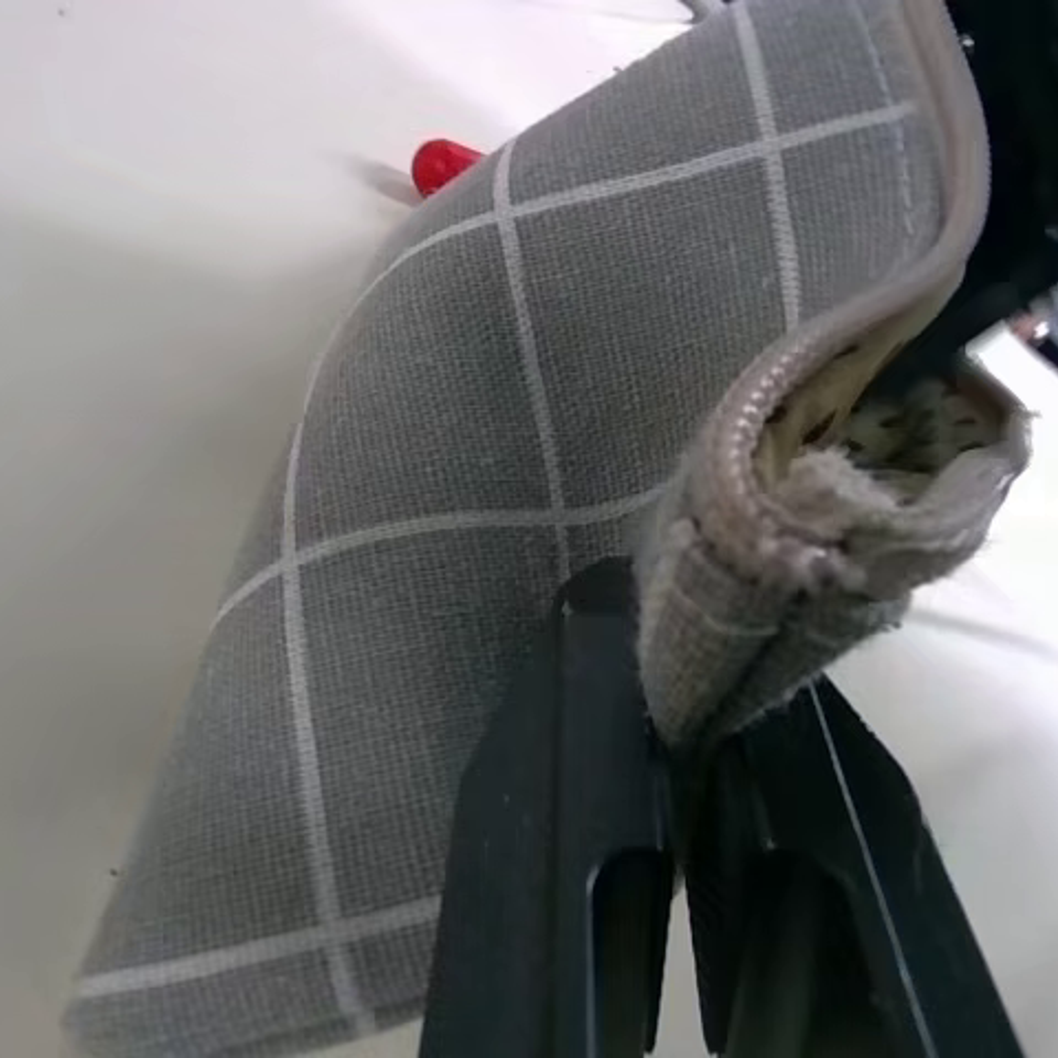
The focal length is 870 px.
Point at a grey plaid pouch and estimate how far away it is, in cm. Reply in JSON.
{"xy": [691, 265], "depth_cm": 10.4}
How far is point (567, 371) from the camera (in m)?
0.107
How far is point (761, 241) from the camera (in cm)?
10.2
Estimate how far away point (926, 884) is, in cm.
5.8
